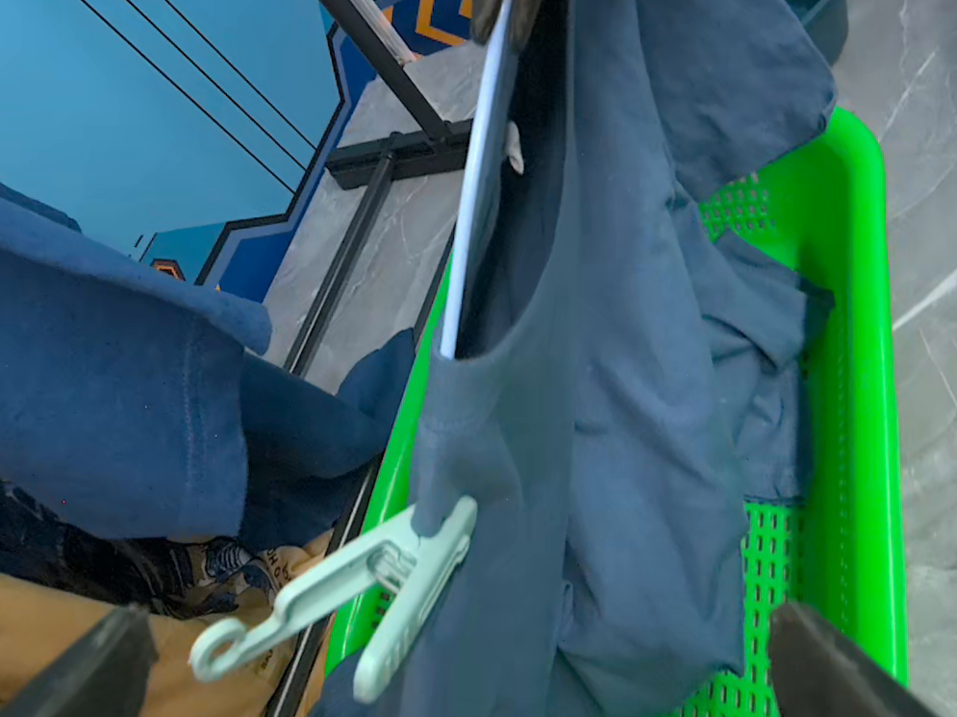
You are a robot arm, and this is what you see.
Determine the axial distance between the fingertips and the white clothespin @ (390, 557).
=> about 62mm
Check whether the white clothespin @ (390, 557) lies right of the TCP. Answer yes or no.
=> no
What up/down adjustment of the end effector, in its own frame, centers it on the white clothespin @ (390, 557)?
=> 55mm down
